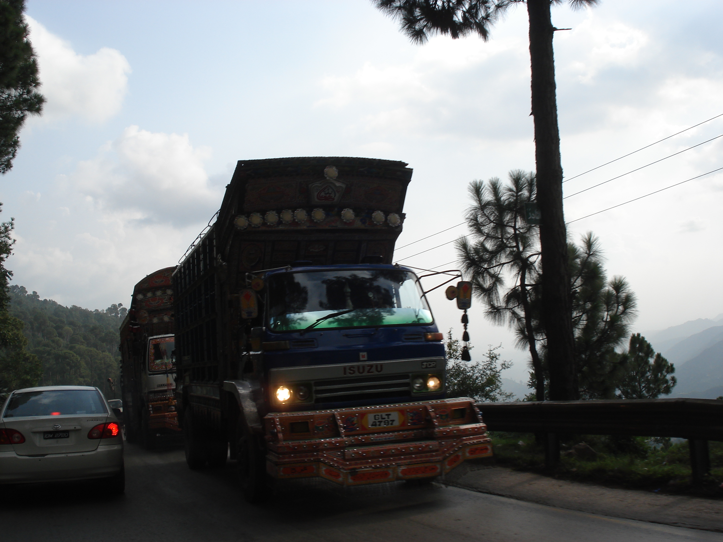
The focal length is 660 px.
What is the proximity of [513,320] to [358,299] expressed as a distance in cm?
980

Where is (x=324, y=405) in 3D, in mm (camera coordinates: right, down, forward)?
(-367, 1345, 6621)

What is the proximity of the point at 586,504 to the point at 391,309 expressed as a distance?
2.78 m

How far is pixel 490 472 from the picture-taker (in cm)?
827

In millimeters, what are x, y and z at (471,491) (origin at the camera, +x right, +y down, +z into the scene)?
(1228, 2475, 7406)

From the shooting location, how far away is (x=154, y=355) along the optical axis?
52.7ft

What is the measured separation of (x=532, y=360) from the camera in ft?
57.3

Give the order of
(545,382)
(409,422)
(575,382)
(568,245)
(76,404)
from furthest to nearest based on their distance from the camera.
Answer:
(545,382) → (568,245) → (575,382) → (76,404) → (409,422)

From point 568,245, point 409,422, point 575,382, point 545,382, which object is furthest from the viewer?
point 545,382

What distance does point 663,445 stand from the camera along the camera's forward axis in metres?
10.4

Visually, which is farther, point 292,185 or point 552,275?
point 552,275

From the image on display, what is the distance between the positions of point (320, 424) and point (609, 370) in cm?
1209

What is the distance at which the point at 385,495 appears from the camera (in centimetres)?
741

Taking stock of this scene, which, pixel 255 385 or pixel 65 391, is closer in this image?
pixel 255 385

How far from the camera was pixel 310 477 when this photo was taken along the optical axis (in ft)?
20.1

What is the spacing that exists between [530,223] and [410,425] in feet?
15.1

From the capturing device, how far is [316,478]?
7621mm

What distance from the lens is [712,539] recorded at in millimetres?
4914

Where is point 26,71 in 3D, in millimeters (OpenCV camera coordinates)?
(-9295, -5531, 18297)

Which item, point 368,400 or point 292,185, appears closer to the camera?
point 368,400

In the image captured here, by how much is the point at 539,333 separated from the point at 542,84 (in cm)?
815

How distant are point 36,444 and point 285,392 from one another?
3.02 m

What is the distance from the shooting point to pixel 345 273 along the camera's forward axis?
7508mm
